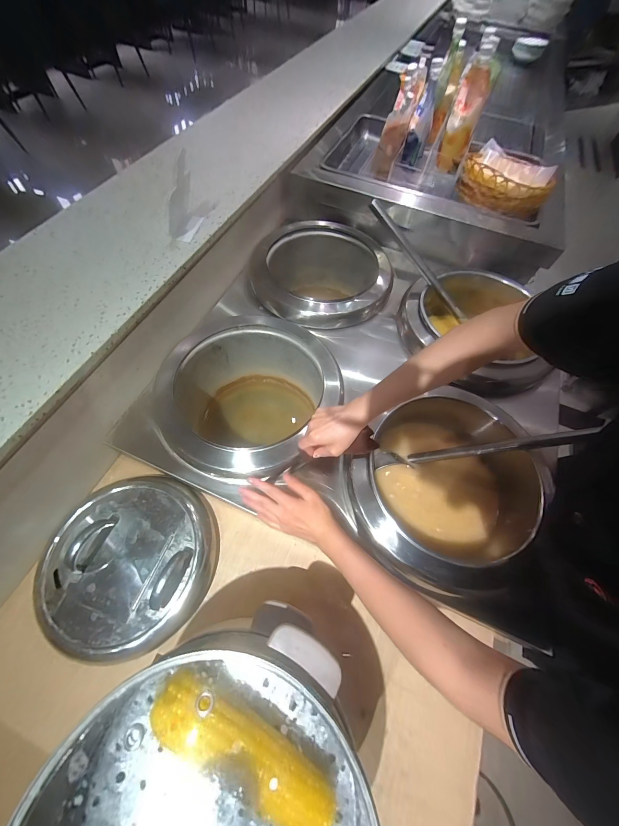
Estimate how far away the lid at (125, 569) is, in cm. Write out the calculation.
Endpoints: (130, 478), (130, 660)
Real size ~ 28.8 cm
Size in the image = 660 - 478 = 182 px
Focal length ~ 290 px
Depth = focal length * real size / size in the image = 290 * 28.8 / 182 = 45.9 cm
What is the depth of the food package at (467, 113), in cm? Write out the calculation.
Endpoints: (486, 59), (440, 171)
Real size ~ 27.6 cm
Size in the image = sqrt((486 - 440)**2 + (171 - 59)**2) = 121 px
Depth = focal length * real size / size in the image = 290 * 27.6 / 121 = 66.1 cm
